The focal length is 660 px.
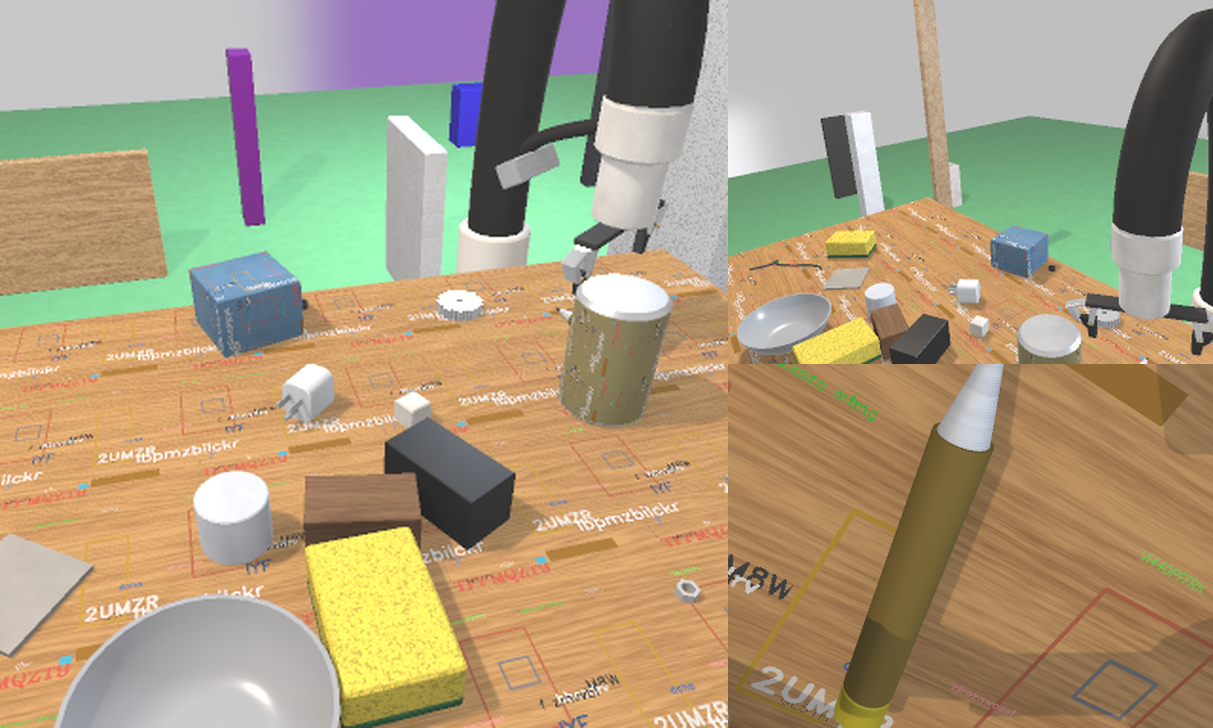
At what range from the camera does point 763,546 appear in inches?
6.56

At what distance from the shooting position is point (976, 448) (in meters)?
0.143

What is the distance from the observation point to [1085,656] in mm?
197

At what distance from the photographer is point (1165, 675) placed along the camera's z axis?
0.204 meters

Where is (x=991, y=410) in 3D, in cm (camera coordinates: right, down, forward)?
(0.4, -2.9, 14.1)

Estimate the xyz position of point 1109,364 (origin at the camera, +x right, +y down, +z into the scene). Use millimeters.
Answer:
(31, -41, 149)

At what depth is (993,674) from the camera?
19.8cm

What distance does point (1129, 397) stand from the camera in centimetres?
15.4

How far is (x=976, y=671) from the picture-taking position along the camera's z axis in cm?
19.7

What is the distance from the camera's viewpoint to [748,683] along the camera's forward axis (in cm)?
19.2

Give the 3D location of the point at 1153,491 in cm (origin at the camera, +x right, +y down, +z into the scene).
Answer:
(4.5, -1.4, 16.9)

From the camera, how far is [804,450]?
153 mm
